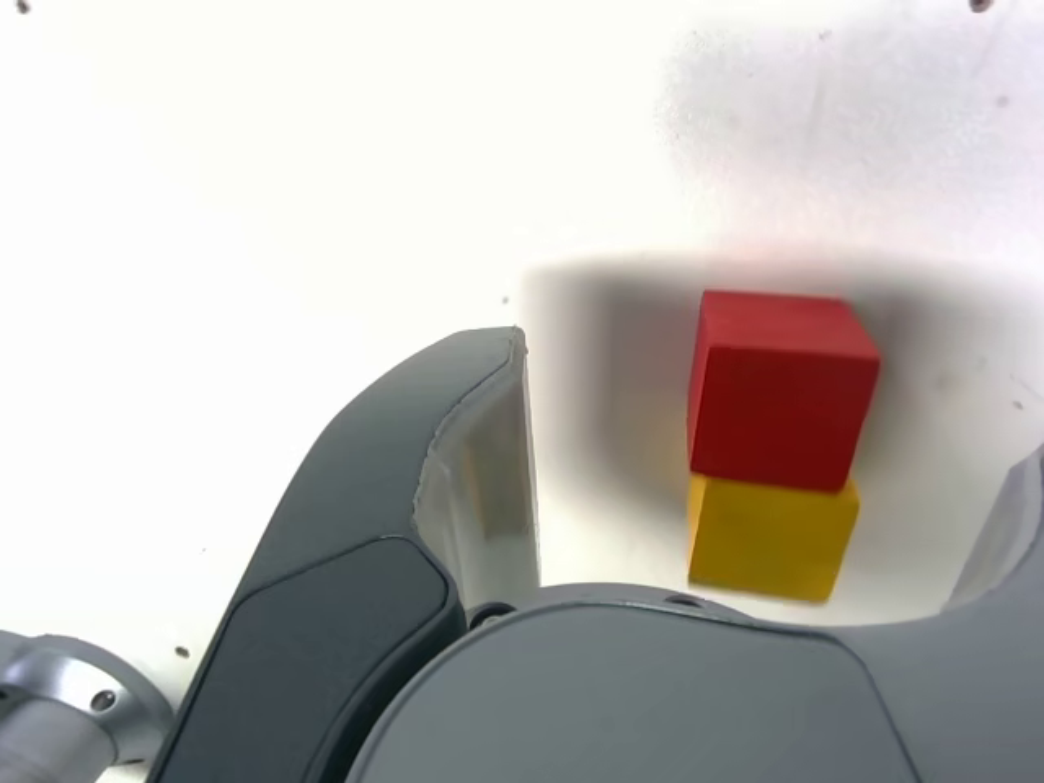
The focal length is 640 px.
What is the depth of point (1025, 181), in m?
0.157
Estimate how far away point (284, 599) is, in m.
0.070
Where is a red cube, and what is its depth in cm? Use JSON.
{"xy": [785, 366], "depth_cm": 15.3}
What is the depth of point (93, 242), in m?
0.230
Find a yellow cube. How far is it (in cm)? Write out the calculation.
Pixel: (767, 539)
Edge pixels: (691, 536), (847, 541)
Apparent span = √((847 - 691)² + (541 - 536)²) = 156 px
Actual span ≈ 4.1 cm
Distance from the camera = focal length × actual span / apparent span = 640 × 4.1 / 156 = 16.8 cm
